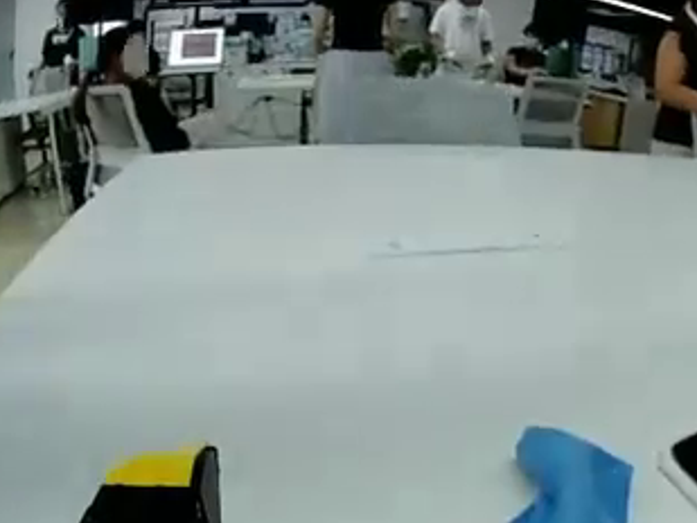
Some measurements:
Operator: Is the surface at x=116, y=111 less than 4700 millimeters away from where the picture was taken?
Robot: Yes.
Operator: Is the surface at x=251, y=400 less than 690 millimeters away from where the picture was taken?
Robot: Yes.
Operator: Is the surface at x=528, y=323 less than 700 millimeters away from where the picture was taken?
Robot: Yes.
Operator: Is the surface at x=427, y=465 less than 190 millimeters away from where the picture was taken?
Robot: No.
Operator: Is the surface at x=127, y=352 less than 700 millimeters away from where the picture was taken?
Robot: Yes.
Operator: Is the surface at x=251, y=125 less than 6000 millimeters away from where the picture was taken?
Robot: Yes.
